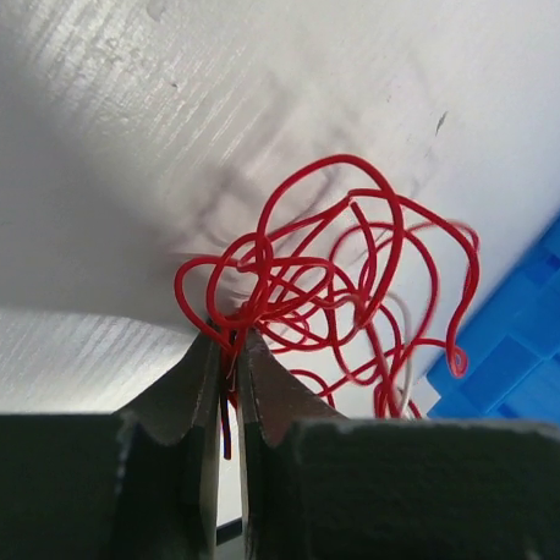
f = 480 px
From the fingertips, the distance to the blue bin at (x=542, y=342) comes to 266 millimeters.
